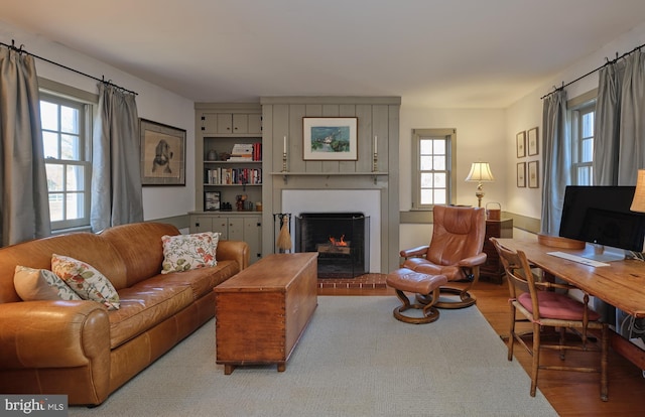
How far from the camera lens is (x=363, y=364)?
259cm

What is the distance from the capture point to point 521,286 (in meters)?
2.29

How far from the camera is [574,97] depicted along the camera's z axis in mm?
3773

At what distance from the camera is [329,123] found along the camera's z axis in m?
5.05

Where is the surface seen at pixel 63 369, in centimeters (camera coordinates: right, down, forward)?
(-138, 86, 200)

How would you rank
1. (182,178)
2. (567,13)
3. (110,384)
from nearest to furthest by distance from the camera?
(110,384), (567,13), (182,178)

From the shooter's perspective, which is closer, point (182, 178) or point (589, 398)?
point (589, 398)

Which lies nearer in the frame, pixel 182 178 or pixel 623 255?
pixel 623 255

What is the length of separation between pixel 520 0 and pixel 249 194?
4.15 m

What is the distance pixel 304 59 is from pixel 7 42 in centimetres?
234

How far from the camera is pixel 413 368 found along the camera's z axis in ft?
8.28

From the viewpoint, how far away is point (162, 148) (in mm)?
4703

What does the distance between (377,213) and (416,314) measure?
5.96ft

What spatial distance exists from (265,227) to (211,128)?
66.2 inches

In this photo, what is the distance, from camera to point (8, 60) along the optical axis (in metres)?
2.71

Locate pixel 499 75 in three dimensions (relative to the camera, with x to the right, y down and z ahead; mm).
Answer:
(1928, -1456, 4078)

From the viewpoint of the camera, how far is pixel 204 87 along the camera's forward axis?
15.1ft

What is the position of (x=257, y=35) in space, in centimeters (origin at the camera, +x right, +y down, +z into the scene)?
(-53, -140, 304)

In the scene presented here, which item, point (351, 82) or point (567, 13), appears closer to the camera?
point (567, 13)

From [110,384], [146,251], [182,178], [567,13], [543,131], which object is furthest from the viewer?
[182,178]

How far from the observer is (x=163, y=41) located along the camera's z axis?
3.19 meters

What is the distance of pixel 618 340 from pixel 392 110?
11.6 ft

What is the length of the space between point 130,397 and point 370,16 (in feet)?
9.59
